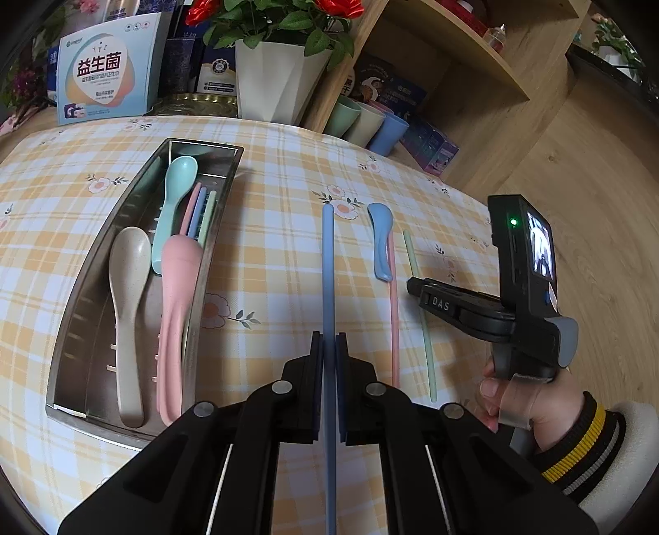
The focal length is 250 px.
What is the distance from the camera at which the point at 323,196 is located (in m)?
0.317

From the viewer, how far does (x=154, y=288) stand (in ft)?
0.541

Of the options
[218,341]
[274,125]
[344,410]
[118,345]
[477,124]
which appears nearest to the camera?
[344,410]

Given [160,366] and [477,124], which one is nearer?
[160,366]

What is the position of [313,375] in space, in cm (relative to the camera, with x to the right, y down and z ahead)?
(-0.5, 3.7, 8.6)

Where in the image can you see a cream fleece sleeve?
[618,461]

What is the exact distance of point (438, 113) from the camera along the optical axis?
0.634m

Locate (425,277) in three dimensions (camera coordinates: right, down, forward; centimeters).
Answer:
(12.2, 0.5, 30.1)

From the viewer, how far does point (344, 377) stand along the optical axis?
8.6 cm

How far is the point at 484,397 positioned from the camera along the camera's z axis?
0.155m

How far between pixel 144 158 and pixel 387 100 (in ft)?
2.163

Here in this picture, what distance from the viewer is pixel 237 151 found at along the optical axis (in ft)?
0.795

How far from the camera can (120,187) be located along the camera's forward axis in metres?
0.201

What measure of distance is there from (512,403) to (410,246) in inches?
9.39

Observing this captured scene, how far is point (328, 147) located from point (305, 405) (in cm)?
41.8

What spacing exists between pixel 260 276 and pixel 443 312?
0.150 m

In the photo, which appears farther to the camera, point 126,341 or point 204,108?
point 204,108

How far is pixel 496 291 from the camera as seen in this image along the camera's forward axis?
0.363 metres
